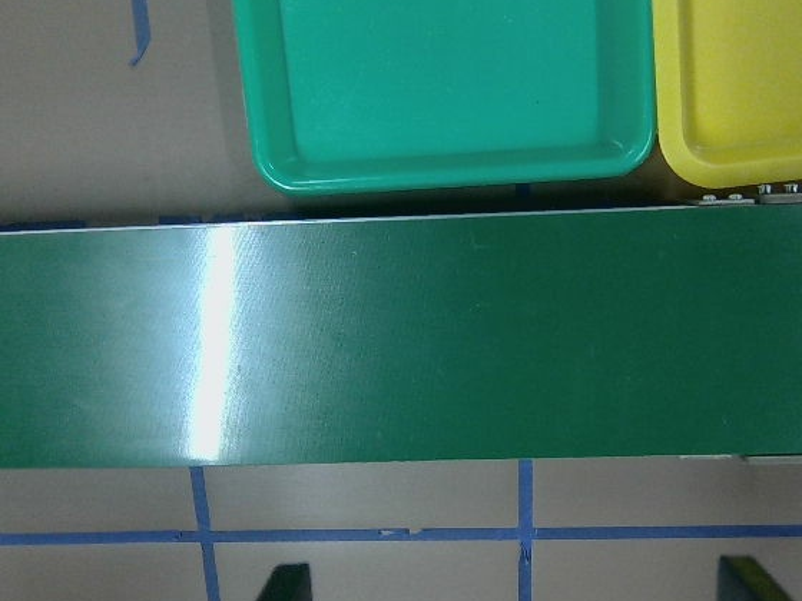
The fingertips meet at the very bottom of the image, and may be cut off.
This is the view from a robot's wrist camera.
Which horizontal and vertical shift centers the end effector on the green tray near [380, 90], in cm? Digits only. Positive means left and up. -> (+6.5, +18.4)
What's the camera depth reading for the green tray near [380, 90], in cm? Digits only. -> 42.8
